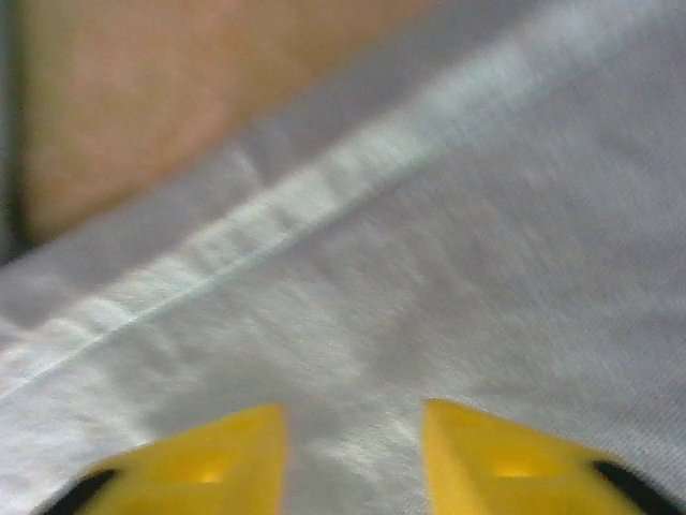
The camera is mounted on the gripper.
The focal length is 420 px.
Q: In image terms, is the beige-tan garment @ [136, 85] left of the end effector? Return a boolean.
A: true
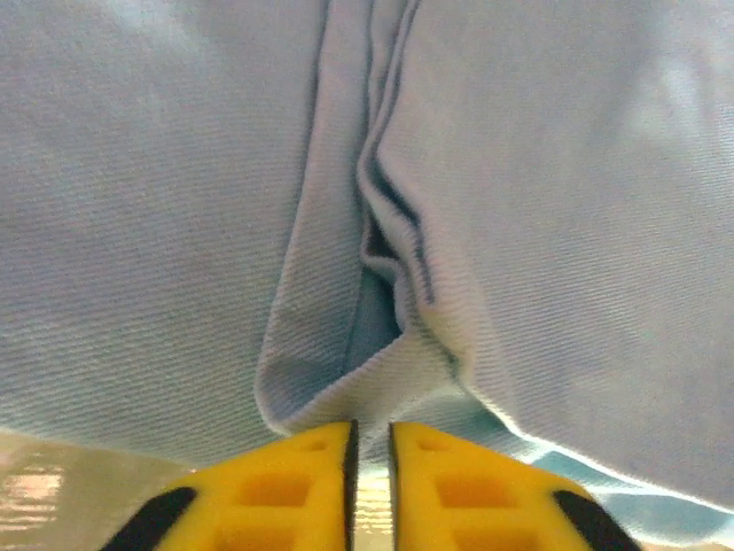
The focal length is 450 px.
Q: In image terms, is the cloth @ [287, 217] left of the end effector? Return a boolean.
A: true
